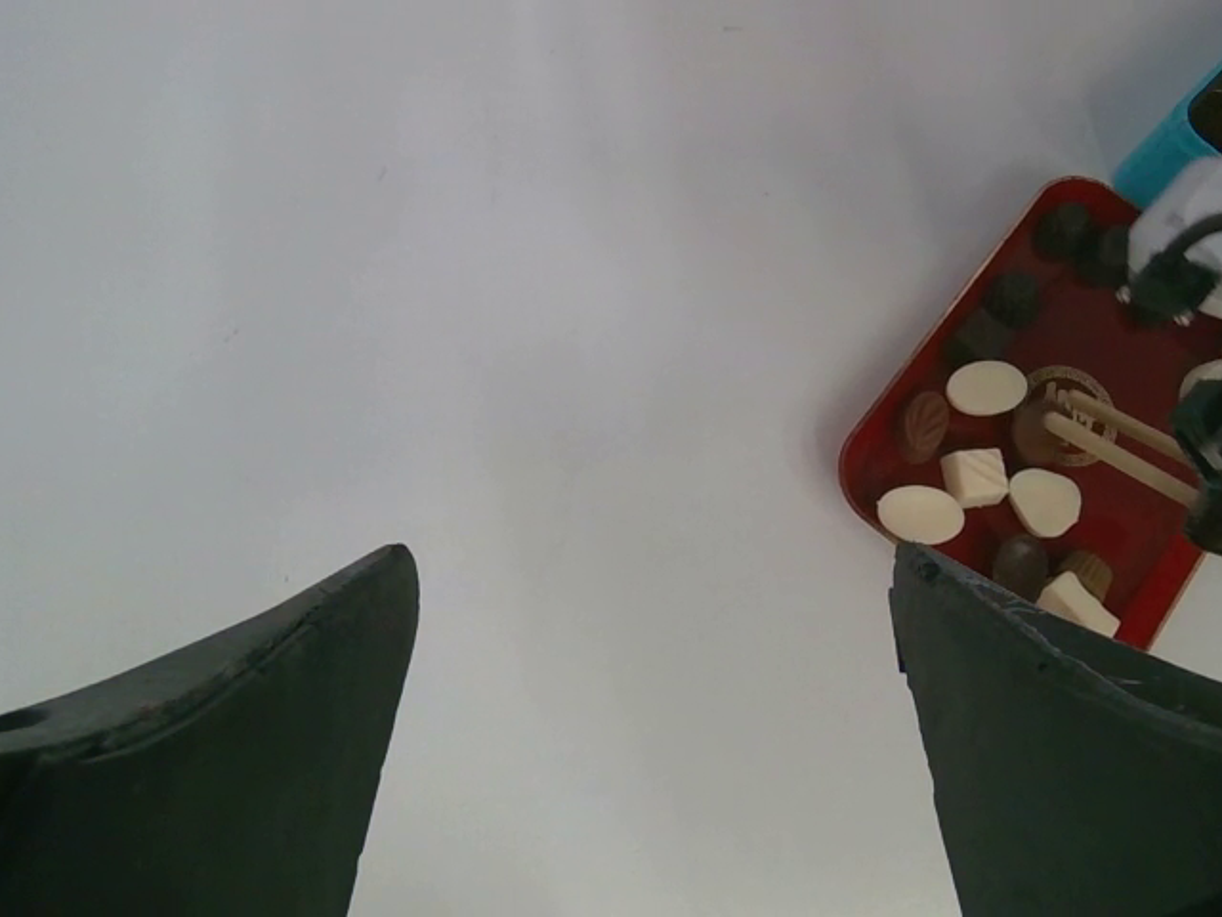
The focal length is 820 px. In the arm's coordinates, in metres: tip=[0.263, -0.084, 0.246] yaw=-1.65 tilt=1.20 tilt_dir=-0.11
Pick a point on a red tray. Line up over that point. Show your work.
Red tray: at (1081, 348)
Spot straight below the gripper: (623, 662)
Offset right in the picture ≈ 0.242 m
Offset up in the picture ≈ 0.162 m
Picture right, in the arm's axes = (cos(yaw), sin(yaw)) = (cos(-1.65), sin(-1.65)) = (-0.079, -0.997)
Picture up, in the arm's axes = (-sin(yaw), cos(yaw)) = (0.997, -0.079)
Move = offset right × picture right + offset up × picture up = 0.242 × (-0.079, -0.997) + 0.162 × (0.997, -0.079) = (0.142, -0.254) m
Goal = tip + move = (0.263, -0.084) + (0.142, -0.254) = (0.405, -0.338) m
Length of the move = √(0.142² + (-0.254)²) = 0.291 m
Lined up before moving (within 0.02 m)? 0.291 ≥ 0.02, so no
